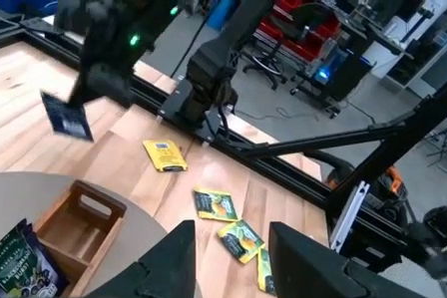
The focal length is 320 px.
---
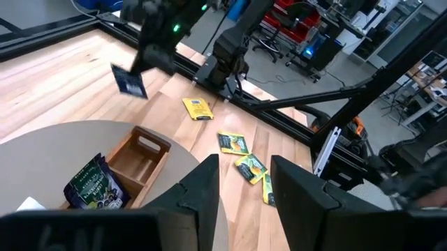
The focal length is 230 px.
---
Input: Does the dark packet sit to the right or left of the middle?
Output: Left
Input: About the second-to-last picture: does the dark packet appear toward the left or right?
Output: Left
